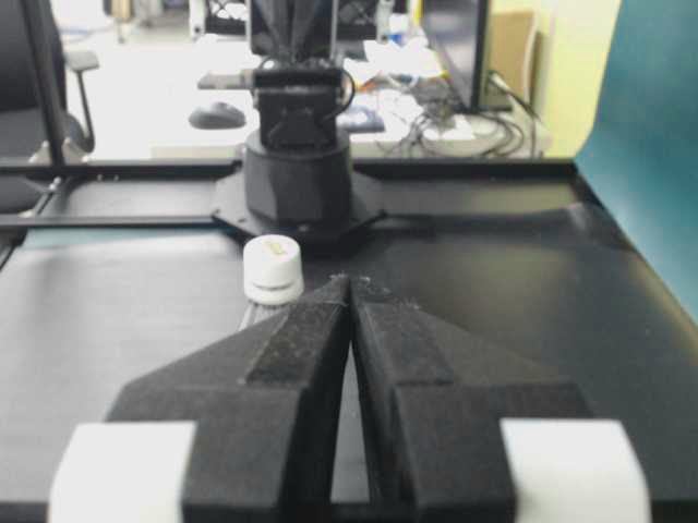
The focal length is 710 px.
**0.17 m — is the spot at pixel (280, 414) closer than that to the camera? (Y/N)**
Y

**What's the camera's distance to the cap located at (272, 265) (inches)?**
14.7 in

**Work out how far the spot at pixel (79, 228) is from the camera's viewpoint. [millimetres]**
821 mm

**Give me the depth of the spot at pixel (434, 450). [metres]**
0.079 m

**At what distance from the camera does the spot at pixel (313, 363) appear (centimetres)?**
9.9 cm

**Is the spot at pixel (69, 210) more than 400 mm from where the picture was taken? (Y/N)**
Y

